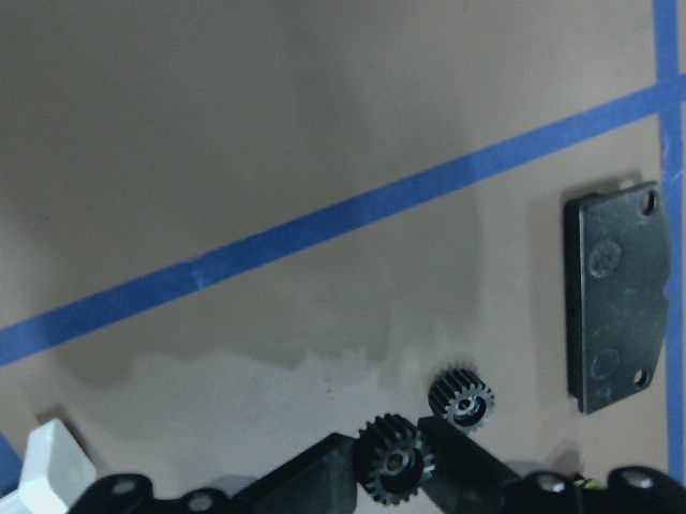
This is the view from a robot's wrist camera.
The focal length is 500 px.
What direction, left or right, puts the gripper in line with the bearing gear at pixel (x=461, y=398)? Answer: right
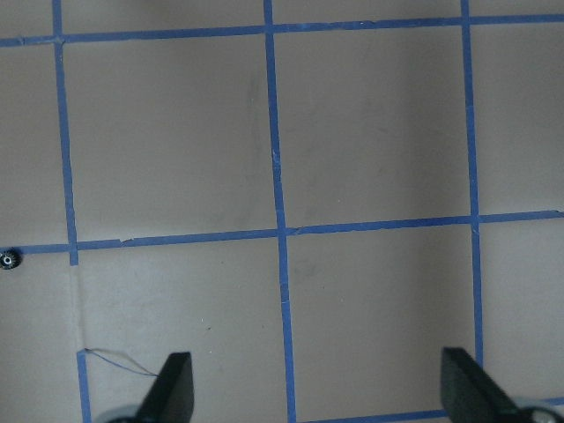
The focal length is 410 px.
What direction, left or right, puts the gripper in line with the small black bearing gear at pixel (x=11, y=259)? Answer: left
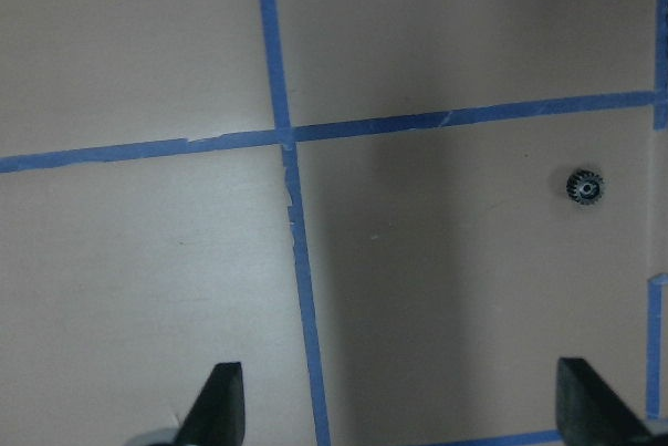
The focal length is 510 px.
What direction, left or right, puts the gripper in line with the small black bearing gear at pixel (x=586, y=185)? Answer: right
